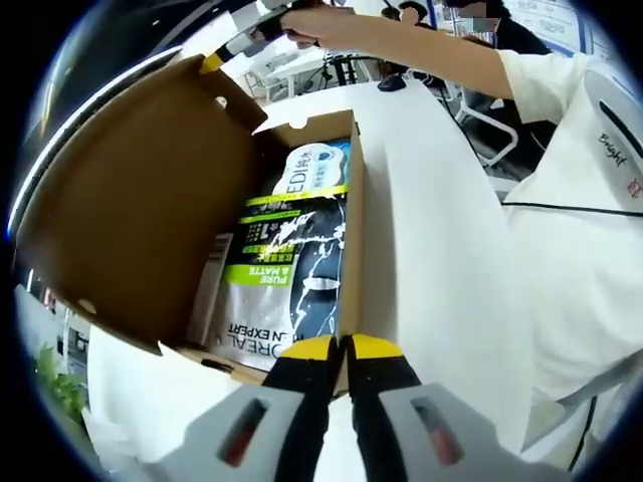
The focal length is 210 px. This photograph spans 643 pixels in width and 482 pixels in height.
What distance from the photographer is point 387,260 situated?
8.50 inches

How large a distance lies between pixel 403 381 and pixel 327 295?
0.279ft

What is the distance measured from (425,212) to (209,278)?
0.246 metres

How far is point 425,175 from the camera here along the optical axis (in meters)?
0.269

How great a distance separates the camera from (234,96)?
0.196 meters

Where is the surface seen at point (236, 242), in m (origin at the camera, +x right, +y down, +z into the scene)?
(-0.096, -0.002, 0.187)

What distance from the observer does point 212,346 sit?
0.460 feet

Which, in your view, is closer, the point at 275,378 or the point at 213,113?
the point at 275,378

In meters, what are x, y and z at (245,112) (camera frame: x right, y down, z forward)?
(-0.123, -0.177, 0.225)

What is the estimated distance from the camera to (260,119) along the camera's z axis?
9.60 inches

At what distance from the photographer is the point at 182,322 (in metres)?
0.149

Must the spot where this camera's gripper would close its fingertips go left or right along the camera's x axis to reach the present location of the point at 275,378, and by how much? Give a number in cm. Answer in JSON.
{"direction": "left", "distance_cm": 2.2}

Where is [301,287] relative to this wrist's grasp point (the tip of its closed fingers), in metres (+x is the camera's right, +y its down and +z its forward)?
(-0.023, -0.019, 0.026)

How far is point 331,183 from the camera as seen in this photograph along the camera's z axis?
20.2 centimetres

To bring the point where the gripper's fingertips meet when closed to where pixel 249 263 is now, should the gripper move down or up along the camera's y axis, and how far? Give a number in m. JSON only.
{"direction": "up", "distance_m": 0.034}

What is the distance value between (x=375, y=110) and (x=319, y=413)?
0.523 m

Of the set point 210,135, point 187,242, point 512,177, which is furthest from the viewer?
point 512,177

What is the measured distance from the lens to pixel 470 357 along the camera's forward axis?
142 mm

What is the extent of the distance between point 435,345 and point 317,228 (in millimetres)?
147

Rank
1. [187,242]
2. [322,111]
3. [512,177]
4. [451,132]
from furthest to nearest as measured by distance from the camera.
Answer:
1. [512,177]
2. [322,111]
3. [451,132]
4. [187,242]

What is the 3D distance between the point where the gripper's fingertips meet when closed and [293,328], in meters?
0.031

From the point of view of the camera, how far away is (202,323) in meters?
0.150

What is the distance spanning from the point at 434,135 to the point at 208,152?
14.21 inches

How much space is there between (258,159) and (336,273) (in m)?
0.224

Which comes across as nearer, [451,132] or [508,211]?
[508,211]

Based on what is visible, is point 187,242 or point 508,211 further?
point 508,211

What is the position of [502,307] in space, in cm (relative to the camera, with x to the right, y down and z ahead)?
(16.4, 6.2, 15.5)
